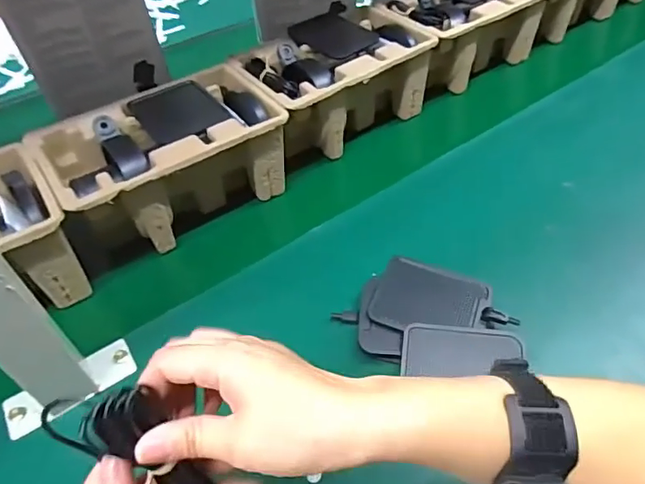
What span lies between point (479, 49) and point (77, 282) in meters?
0.582

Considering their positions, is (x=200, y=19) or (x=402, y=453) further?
(x=200, y=19)

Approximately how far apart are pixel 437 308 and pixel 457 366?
5.7 centimetres

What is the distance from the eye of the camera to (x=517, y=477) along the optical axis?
10.08 inches

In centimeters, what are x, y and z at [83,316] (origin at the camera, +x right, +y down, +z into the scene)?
(-24.9, 7.7, 54.4)

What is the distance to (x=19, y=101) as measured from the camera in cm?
76.4

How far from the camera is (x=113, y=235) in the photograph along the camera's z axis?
498 mm

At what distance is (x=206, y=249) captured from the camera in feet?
1.951

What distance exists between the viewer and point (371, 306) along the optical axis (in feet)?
1.480

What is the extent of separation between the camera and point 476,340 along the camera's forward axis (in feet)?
1.366

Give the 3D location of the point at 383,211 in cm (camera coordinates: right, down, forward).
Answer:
(7.2, -3.6, 58.6)

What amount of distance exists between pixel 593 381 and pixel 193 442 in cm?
21.7

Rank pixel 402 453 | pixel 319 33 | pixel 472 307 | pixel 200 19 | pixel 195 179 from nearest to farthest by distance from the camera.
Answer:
pixel 402 453, pixel 472 307, pixel 195 179, pixel 319 33, pixel 200 19

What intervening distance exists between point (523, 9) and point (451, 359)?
528mm

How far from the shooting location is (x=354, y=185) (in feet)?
2.184

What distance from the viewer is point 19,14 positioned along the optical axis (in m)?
0.529

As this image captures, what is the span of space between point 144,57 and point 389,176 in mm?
353

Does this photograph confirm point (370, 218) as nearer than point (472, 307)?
No

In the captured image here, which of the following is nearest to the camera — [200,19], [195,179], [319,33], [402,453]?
[402,453]

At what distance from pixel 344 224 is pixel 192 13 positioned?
0.613 meters

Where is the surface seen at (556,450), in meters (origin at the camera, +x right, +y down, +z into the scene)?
(0.117, 0.104, 0.250)

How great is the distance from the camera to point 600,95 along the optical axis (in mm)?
664

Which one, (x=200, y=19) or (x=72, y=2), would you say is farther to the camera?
(x=200, y=19)
